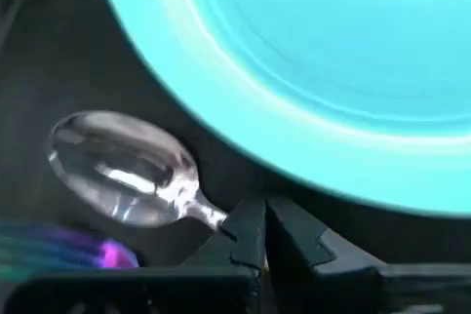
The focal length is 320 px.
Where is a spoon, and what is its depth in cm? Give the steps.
Pixel: (126, 169)
Edge pixels: (115, 220), (160, 129)
Size in the image = √((160 - 115)² + (220 - 129)²) = 102 px
True size ≈ 4.4 cm
Distance = focal length · true size / size in the image = 320 · 4.4 / 102 = 13.8 cm
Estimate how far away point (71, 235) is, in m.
0.14
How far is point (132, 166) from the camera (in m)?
0.13
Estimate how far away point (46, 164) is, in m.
0.14
